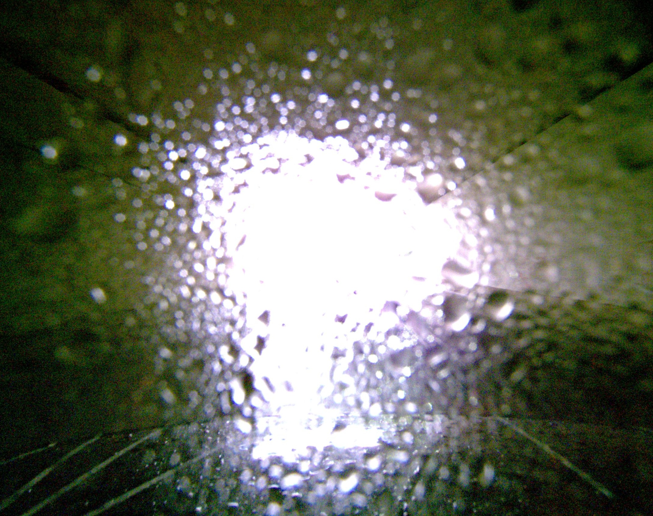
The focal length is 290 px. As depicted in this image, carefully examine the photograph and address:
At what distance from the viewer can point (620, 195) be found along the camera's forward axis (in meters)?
7.44

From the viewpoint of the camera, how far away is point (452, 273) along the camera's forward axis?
20.0m

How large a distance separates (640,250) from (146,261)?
1416 cm

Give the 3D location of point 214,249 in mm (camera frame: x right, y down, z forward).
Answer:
(-5493, -404, 15067)

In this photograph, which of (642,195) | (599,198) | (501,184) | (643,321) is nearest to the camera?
(643,321)

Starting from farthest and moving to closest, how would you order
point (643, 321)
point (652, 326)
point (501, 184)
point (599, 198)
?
1. point (501, 184)
2. point (599, 198)
3. point (643, 321)
4. point (652, 326)

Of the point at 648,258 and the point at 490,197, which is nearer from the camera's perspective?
the point at 648,258

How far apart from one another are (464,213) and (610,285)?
10.8 meters

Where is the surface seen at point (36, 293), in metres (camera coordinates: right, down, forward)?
(-6.10, 0.77, 6.61)

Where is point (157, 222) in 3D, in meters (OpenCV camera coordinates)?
(-5.83, -1.22, 10.67)

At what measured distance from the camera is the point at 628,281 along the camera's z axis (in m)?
7.20

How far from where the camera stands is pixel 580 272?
882 centimetres

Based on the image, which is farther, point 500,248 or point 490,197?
point 490,197

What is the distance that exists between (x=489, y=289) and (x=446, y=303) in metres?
4.80

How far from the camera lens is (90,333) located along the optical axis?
6915mm

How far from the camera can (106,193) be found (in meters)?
8.51

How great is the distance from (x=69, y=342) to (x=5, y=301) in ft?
4.45

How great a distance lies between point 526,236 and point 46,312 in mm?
15216

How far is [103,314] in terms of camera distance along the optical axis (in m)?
8.27

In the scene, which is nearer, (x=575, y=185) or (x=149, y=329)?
(x=149, y=329)

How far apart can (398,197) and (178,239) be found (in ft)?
55.1

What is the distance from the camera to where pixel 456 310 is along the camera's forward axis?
30.9 ft

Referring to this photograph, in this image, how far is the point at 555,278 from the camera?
9.86 m
